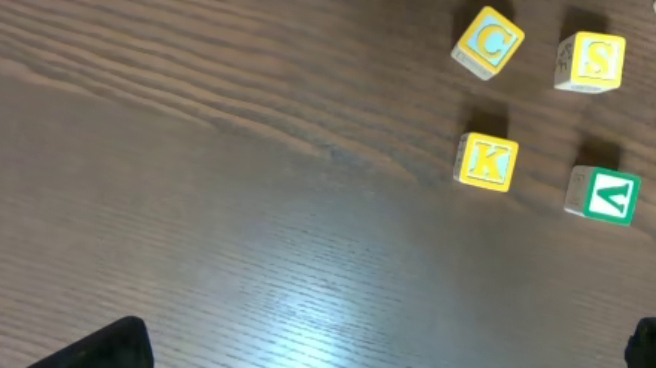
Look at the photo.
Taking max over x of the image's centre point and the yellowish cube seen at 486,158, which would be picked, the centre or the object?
the object
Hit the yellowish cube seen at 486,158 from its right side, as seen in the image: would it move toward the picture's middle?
yes
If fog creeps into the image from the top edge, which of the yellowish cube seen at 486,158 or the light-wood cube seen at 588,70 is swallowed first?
the light-wood cube
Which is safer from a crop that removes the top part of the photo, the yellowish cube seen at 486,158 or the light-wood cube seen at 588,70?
the yellowish cube
